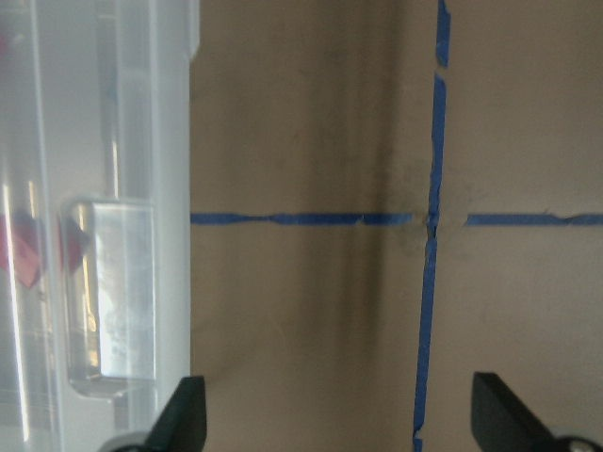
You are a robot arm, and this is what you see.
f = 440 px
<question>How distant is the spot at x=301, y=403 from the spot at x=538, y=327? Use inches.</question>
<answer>about 8.7 in</answer>
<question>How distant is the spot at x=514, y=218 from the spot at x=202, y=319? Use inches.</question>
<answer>about 11.0 in</answer>
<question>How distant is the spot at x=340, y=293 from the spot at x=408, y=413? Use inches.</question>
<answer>about 5.2 in</answer>
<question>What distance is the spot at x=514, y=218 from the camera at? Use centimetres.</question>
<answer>about 36.6 cm</answer>
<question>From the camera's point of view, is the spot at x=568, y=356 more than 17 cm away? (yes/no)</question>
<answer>yes</answer>
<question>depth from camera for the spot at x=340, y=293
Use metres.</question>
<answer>about 0.374 m</answer>
